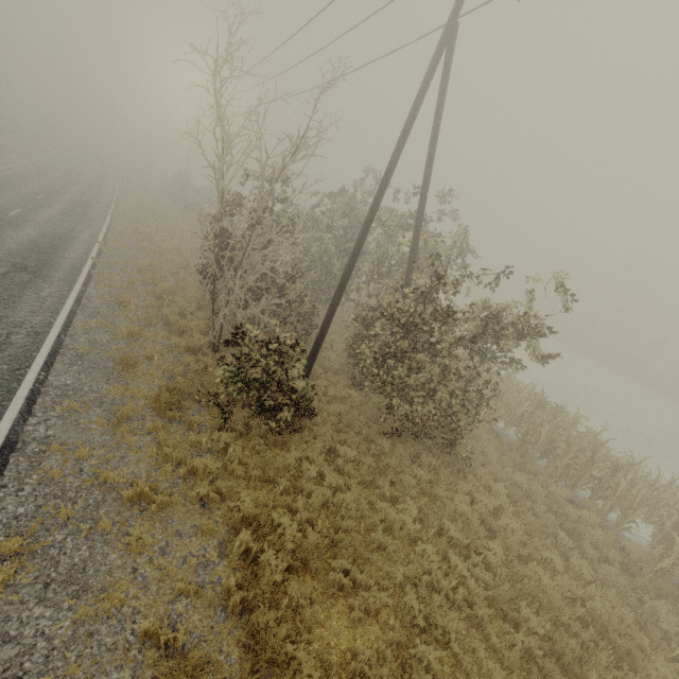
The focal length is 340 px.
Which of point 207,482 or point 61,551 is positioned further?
point 207,482

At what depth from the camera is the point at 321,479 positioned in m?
8.07

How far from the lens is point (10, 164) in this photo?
2886cm

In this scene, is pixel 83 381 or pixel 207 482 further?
pixel 83 381

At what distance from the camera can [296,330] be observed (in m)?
15.2

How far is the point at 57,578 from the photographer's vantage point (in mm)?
4578

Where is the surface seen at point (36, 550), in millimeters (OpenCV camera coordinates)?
(-4276, 2973, 4793)

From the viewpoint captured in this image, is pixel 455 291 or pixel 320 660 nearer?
pixel 320 660

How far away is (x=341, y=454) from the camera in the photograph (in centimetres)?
859

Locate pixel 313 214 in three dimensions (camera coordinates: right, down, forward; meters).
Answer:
(-1.36, -6.51, 17.72)

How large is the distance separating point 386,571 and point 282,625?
7.48 ft

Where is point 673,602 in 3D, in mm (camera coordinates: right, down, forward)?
(8001, 6296, 8141)

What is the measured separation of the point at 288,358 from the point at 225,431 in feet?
7.20

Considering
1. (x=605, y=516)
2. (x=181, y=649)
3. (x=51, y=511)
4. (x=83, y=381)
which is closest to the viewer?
(x=181, y=649)

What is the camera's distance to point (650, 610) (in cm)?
715

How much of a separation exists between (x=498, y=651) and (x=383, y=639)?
6.65 feet

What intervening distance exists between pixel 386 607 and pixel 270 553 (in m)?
2.34

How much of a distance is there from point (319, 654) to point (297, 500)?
2.52 metres

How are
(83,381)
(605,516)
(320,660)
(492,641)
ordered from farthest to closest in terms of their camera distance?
(605,516), (83,381), (492,641), (320,660)

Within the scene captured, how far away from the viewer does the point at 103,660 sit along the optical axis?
402 centimetres

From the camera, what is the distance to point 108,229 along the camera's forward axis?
2048 centimetres
